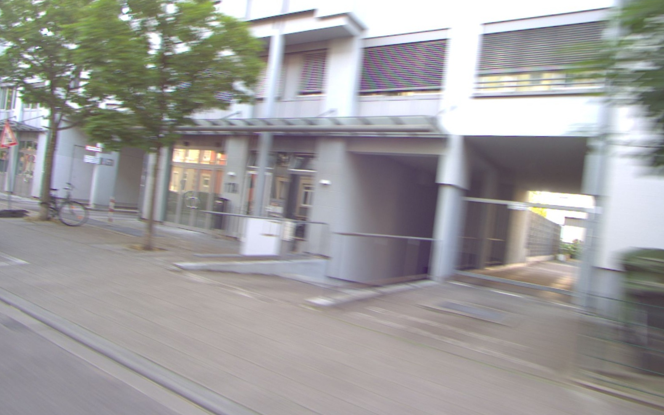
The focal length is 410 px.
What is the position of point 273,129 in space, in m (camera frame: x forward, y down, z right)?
(11.74, -2.09, -1.62)

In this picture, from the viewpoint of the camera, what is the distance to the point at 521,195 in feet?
57.3

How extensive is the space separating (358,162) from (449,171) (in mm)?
3150

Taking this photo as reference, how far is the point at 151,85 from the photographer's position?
8034 millimetres

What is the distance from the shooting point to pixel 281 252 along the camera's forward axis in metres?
10.2

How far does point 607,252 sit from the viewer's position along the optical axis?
7.97m

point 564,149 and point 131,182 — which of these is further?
point 131,182

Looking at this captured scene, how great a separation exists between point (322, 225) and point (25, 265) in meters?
6.68

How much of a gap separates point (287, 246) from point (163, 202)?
856 centimetres

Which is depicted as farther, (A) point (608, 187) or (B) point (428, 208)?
(B) point (428, 208)

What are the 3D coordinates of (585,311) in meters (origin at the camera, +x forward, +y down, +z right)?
(8.07, 2.05, 5.18)

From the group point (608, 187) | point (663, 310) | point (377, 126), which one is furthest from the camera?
point (377, 126)

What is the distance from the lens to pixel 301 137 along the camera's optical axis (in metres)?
12.7

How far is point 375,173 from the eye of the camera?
1327 centimetres

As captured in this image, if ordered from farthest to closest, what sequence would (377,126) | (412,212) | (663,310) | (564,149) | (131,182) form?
(131,182) > (412,212) > (377,126) > (564,149) > (663,310)

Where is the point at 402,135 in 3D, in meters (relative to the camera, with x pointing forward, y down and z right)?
(10.55, -1.77, 1.81)

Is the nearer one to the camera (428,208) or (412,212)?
(412,212)

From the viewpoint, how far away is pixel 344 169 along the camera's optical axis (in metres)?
11.8

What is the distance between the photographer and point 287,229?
403 inches

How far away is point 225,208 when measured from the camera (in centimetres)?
1375

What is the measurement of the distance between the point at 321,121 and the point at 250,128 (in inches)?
81.0

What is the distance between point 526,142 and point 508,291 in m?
3.60

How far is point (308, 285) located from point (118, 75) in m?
5.38
